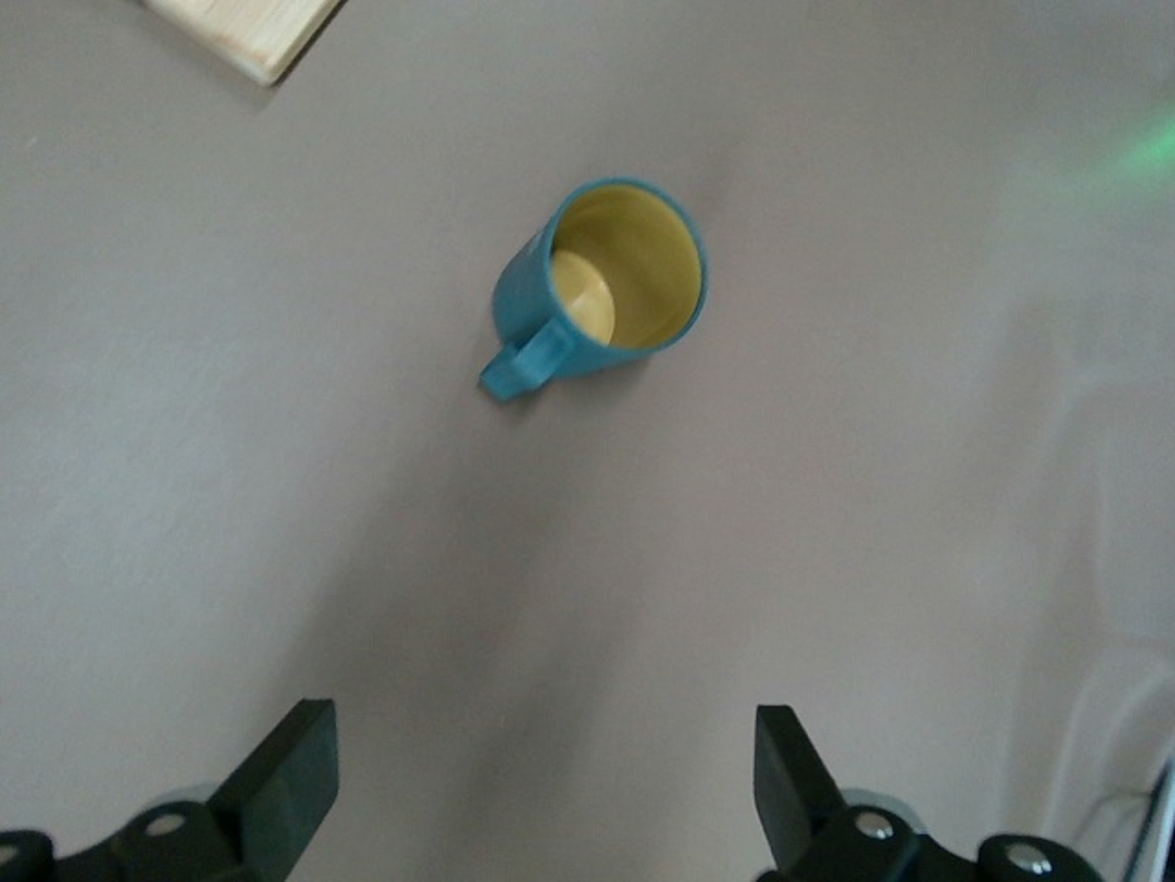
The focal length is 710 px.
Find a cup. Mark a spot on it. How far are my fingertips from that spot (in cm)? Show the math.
Where the fingertips would meet: at (548, 718), depth ≈ 16.4 cm
Cup: at (606, 289), depth ≈ 41.9 cm
Forward = object depth − fingertip depth = 41.9 − 16.4 = 25.5 cm
Right of the fingertips ≈ 1.8 cm
Down from the fingertips ≈ -15.6 cm
Distance = √(forward² + right² + down²) = √(25.5² + 1.8² + (-15.6)²) = 29.9 cm
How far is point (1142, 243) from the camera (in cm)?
65.0
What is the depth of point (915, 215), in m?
0.531
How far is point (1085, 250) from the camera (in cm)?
61.6
